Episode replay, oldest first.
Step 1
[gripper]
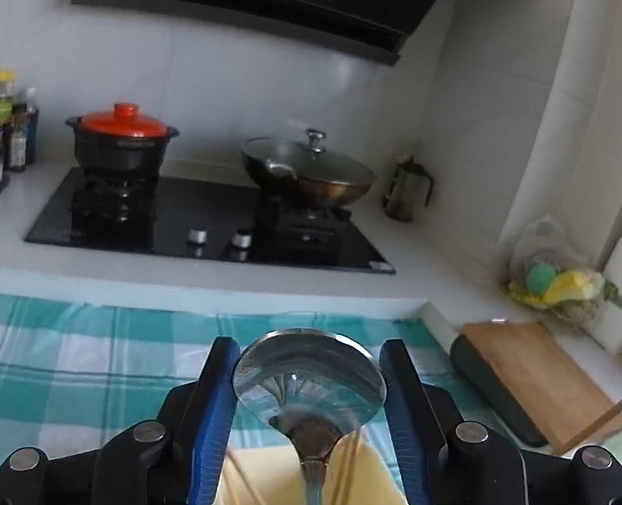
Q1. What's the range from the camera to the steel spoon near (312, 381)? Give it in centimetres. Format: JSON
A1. {"answer_cm": 10.8}

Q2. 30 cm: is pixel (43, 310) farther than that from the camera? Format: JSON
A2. {"answer": true}

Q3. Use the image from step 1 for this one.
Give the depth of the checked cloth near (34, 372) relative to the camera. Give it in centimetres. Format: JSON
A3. {"answer_cm": 47.7}

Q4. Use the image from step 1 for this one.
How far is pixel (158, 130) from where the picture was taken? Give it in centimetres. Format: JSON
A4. {"answer_cm": 80.5}

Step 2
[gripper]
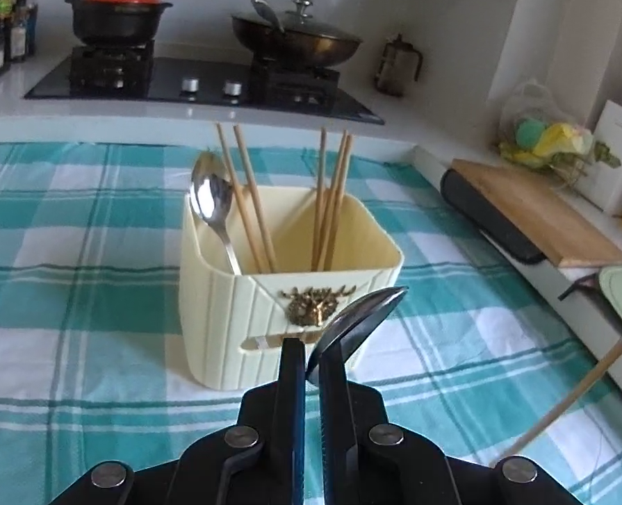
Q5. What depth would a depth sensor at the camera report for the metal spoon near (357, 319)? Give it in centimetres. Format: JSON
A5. {"answer_cm": 15.2}

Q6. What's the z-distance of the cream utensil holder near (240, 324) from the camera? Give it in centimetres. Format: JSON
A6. {"answer_cm": 29.5}

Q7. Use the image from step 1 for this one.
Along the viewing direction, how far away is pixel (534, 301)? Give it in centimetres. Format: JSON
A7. {"answer_cm": 88.7}

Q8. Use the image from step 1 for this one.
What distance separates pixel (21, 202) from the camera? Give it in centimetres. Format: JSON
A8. {"answer_cm": 75.6}

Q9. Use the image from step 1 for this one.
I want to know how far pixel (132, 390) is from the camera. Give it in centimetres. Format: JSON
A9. {"answer_cm": 51.5}

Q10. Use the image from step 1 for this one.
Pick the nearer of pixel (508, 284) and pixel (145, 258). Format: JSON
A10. {"answer": "pixel (145, 258)"}

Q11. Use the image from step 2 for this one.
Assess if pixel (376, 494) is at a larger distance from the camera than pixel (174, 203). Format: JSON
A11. {"answer": false}

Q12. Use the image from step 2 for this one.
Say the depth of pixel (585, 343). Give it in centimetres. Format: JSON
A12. {"answer_cm": 46.9}

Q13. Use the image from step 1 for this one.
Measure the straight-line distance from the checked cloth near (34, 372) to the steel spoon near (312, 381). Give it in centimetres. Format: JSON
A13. {"answer_cm": 54.1}

